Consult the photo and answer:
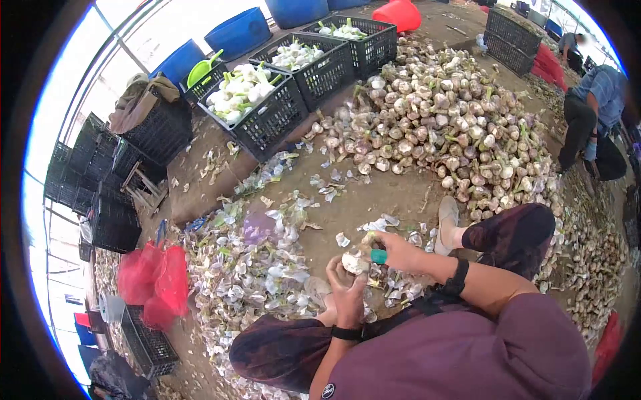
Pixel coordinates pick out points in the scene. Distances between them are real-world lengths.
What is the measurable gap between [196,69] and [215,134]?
1.946 feet

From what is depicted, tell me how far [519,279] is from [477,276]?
0.086 m

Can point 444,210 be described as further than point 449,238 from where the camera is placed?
Yes

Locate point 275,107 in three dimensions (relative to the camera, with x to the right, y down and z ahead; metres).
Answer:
(-0.231, -0.352, 0.660)

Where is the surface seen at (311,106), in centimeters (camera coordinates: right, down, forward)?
(-11.5, -41.7, 79.9)

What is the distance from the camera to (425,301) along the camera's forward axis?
0.339 m

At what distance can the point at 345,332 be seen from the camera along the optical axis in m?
0.327

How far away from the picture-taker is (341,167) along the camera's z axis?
855 millimetres

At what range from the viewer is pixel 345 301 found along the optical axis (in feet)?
1.117

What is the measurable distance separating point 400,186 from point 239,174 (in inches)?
27.61

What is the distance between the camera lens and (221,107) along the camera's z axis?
605 mm

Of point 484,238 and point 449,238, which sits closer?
point 484,238

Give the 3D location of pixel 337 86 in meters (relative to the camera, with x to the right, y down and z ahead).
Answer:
(-0.007, -0.535, 0.818)

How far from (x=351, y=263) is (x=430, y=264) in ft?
0.457

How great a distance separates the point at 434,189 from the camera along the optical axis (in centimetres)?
76.4

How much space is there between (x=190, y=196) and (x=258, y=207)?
1.202ft

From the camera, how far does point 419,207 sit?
2.450 feet

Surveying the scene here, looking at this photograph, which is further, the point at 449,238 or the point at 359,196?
the point at 359,196

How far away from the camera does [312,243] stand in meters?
0.760

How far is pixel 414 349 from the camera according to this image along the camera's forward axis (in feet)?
0.653

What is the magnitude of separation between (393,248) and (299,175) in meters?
0.632
